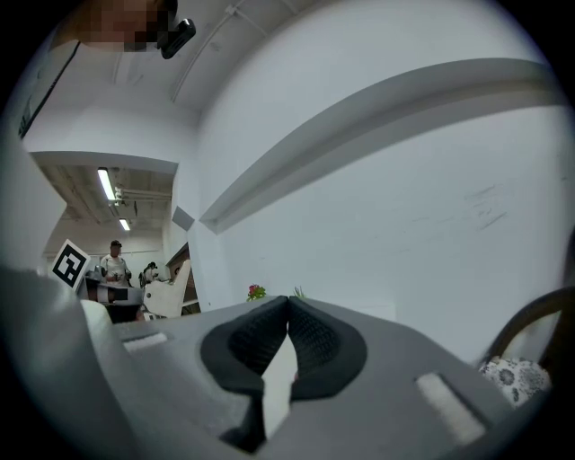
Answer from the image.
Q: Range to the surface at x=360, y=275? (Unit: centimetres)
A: 47.4 centimetres
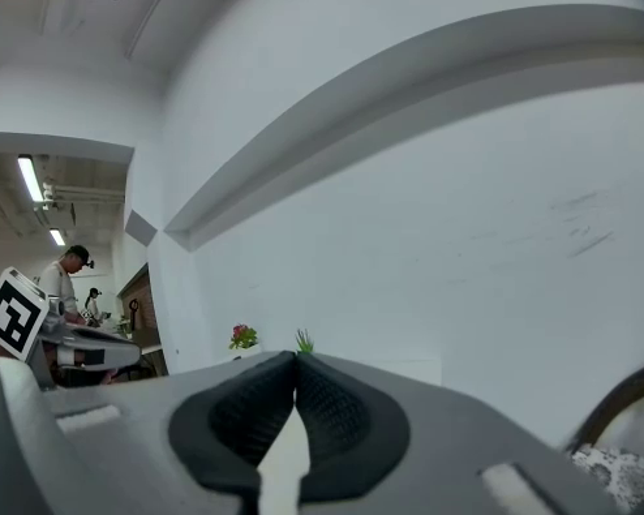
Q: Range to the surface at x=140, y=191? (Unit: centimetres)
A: 87.6 centimetres
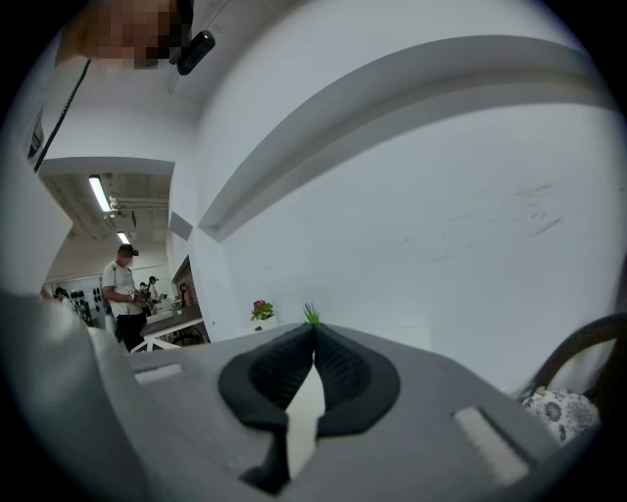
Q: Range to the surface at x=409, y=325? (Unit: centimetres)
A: 38.0 centimetres
